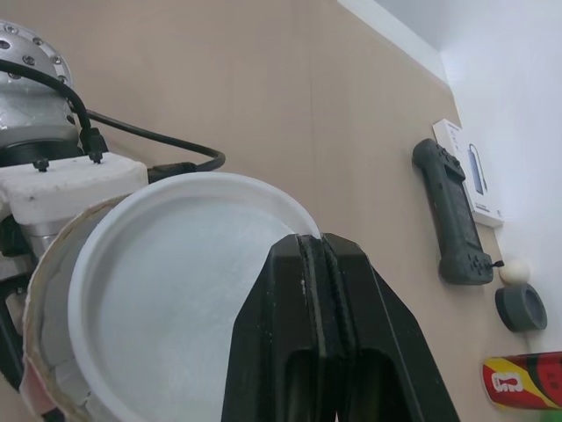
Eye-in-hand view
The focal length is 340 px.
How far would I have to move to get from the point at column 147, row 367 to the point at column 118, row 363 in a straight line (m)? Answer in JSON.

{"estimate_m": 0.007}

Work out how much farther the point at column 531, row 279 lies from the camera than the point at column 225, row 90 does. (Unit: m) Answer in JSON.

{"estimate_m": 0.173}

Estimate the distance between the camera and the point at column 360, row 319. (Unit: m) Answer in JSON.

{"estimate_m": 0.061}

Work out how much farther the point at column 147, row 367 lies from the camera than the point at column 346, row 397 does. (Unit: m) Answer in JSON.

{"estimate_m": 0.023}

